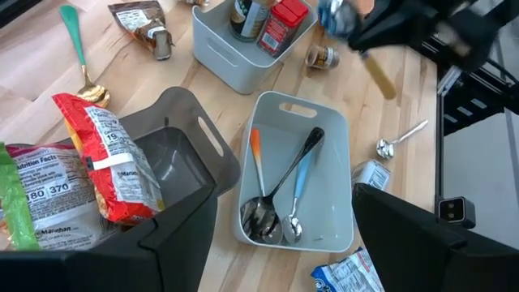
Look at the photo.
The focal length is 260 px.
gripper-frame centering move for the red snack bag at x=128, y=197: left: 11.6 cm, then down: 5.2 cm
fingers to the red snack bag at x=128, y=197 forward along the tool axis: 8.5 cm
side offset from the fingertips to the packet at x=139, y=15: left: 21.0 cm
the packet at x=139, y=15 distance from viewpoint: 42.4 cm
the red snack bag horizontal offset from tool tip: left: 11.6 cm
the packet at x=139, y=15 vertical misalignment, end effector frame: up: 11.4 cm
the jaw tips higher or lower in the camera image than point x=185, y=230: higher
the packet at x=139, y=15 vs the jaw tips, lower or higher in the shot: higher
